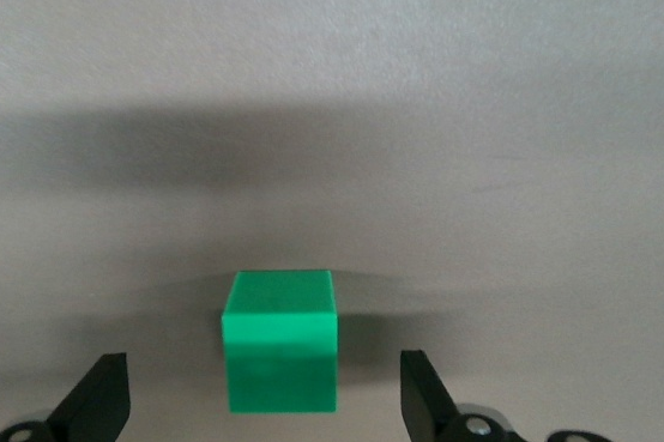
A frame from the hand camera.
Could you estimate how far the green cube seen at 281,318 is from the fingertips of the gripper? 3.5 centimetres
